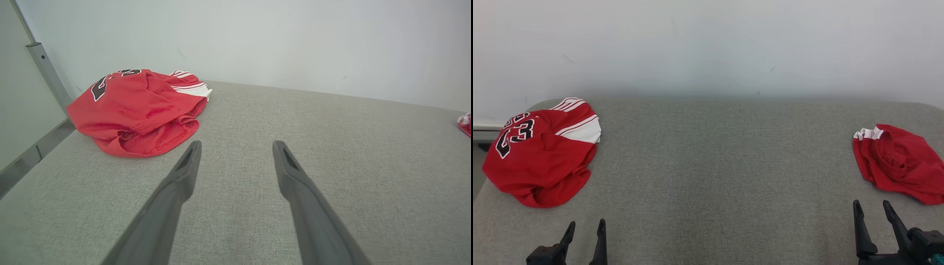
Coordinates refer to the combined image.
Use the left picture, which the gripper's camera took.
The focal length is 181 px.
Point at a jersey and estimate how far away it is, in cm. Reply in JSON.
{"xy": [139, 110], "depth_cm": 27.6}
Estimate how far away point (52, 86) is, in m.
0.631
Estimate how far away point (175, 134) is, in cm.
27.5
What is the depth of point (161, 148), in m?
0.256
